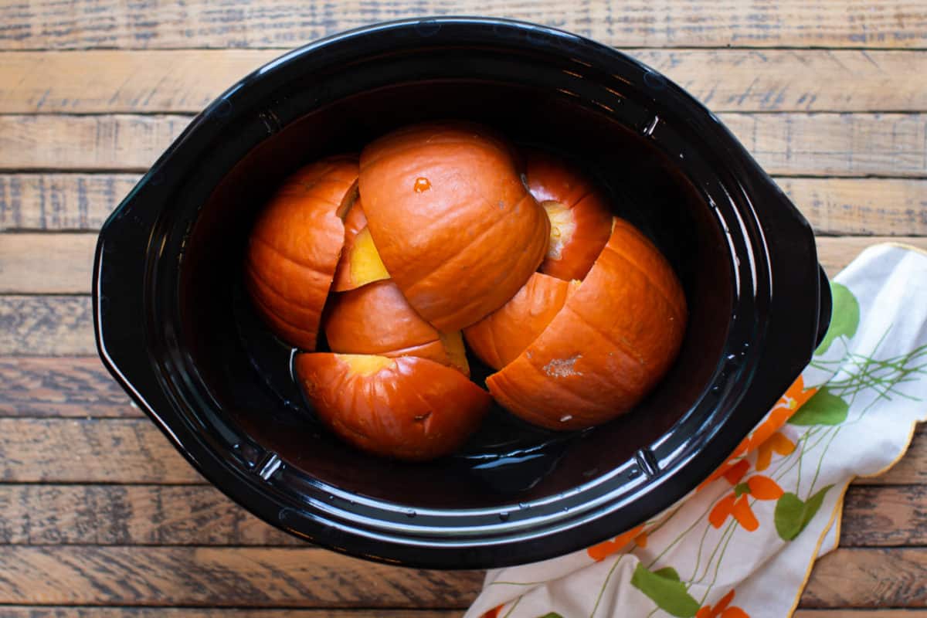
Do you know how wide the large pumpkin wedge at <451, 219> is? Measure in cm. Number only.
10.6

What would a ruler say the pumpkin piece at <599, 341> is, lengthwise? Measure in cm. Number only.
11.2

